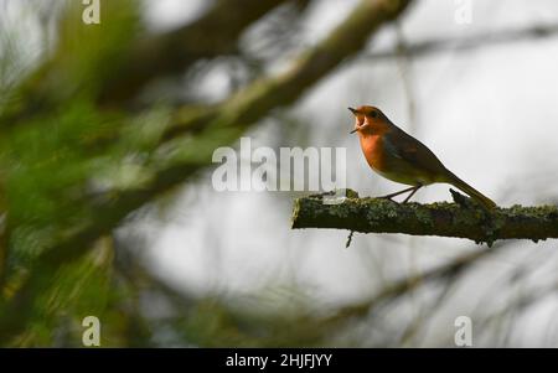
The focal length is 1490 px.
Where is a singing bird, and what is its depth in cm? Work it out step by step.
Location: (403, 156)
Opposite edges: (349, 109), (494, 207)
Apparent span = sqrt((494 - 349)^2 + (207 - 109)^2) = 175 px
True span: about 13.5 cm
Depth = focal length * true span / apparent span = 1490 * 13.5 / 175 = 114.9 cm
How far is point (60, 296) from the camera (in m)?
0.709
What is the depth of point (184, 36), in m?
1.481
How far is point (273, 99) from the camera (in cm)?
132.9
